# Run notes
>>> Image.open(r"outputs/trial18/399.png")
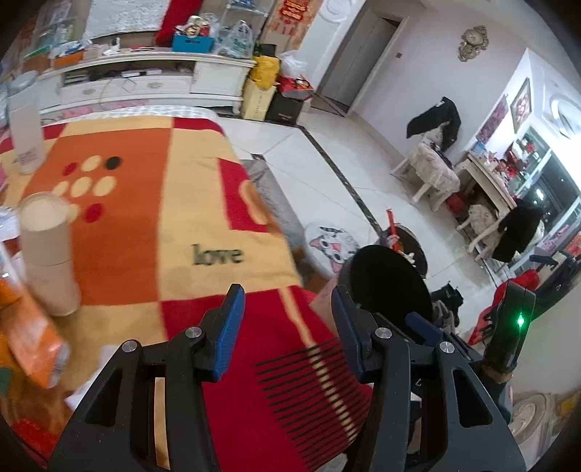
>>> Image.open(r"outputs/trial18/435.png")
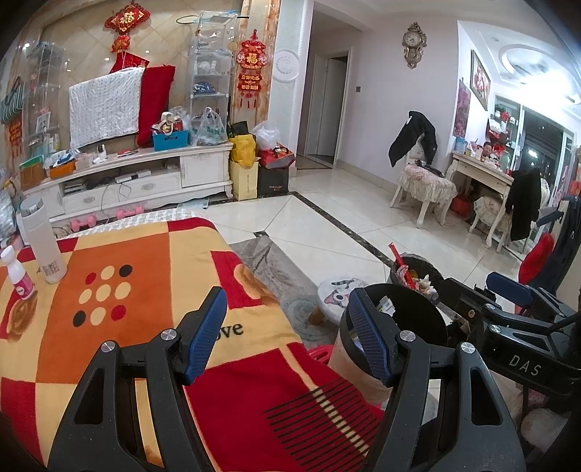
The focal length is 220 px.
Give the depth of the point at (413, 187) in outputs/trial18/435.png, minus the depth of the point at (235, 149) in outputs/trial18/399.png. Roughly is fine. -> 523 millimetres
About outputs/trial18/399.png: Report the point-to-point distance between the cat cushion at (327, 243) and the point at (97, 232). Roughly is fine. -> 716 millimetres
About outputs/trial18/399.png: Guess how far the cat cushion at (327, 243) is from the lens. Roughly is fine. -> 803 millimetres
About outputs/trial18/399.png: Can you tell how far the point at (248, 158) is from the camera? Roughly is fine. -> 1259 millimetres
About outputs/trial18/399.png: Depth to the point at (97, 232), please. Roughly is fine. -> 184 millimetres
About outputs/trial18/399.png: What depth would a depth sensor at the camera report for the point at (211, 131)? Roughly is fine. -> 386 millimetres
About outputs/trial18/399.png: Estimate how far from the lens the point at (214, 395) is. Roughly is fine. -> 148 millimetres
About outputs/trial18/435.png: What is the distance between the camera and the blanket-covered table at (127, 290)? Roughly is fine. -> 293 millimetres
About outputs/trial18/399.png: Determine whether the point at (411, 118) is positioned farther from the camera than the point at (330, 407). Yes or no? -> yes
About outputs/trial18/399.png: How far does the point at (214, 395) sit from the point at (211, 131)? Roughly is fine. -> 424 millimetres
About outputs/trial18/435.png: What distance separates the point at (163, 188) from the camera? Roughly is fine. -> 1552 millimetres
